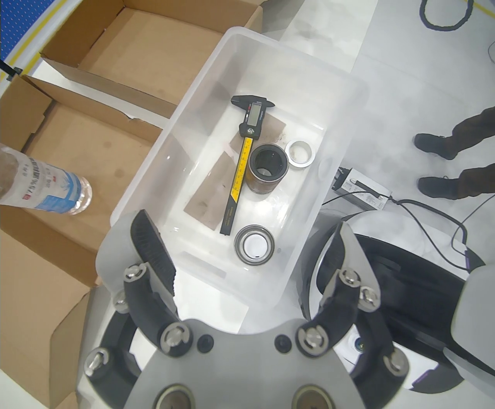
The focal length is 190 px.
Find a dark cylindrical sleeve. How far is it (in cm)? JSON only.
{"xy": [267, 166], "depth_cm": 28.5}
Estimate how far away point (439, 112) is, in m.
1.09
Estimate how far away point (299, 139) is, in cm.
29.1
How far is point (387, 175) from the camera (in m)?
1.04
